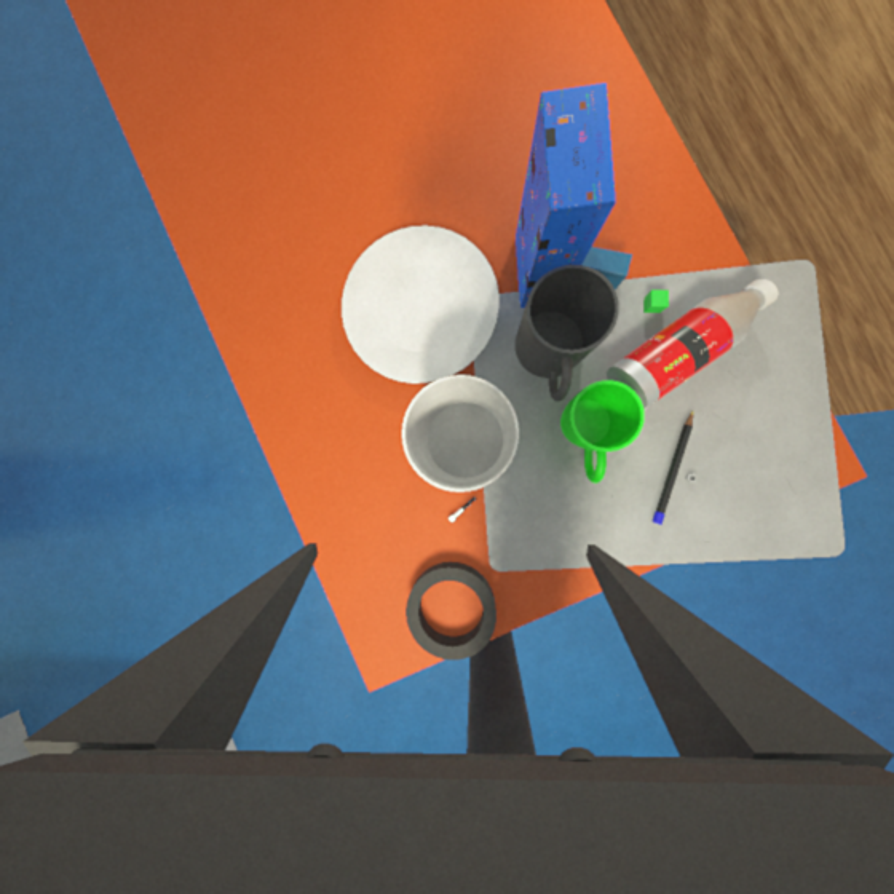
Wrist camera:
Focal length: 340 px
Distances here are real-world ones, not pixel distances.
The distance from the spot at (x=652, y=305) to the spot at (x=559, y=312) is 10.1 cm.
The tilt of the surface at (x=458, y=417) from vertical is 90°.
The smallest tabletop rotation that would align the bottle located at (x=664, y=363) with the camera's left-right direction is 36°.
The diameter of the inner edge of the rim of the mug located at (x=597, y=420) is 6.5 cm.
